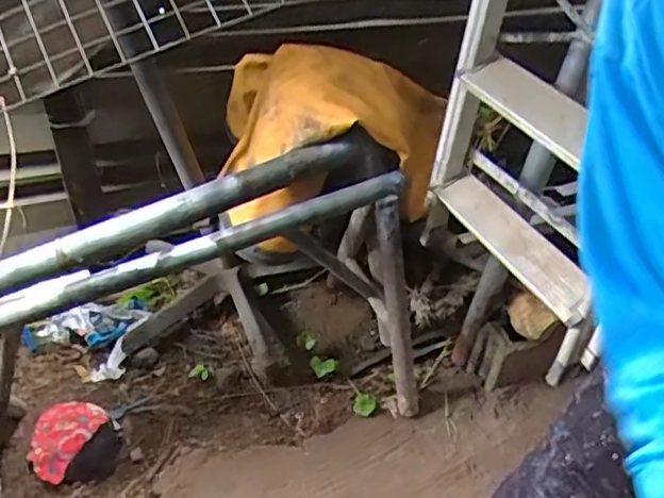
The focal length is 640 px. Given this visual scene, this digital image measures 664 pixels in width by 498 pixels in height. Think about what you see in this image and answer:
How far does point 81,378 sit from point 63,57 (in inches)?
29.79

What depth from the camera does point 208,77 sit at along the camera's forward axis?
1.394 metres

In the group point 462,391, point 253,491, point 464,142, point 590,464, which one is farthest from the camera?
point 462,391

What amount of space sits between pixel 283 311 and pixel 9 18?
83.3cm

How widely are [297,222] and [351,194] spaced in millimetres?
107

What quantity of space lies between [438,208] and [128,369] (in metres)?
0.816

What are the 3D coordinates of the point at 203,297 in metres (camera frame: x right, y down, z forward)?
(-0.311, 0.117, 1.559)

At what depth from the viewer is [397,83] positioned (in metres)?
1.454

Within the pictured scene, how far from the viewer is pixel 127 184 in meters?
1.604

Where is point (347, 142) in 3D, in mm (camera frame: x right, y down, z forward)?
(29, -200, 1201)

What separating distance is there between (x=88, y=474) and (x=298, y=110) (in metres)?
0.867

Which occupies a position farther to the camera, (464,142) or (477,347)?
(477,347)

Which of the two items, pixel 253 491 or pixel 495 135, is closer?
pixel 253 491

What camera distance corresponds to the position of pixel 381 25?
145.7 centimetres

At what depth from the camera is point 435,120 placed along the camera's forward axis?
1546mm

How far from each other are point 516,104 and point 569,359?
0.415 meters

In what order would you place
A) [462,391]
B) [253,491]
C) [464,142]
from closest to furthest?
1. [464,142]
2. [253,491]
3. [462,391]

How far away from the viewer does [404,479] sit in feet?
4.349

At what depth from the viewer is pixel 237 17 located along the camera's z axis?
3.799 feet

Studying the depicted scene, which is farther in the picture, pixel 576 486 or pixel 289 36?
pixel 289 36

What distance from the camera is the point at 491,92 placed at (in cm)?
102.5

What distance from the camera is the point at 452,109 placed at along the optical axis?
43.36 inches

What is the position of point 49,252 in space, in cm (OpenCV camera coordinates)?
(-47.0, 0.6, 106.9)
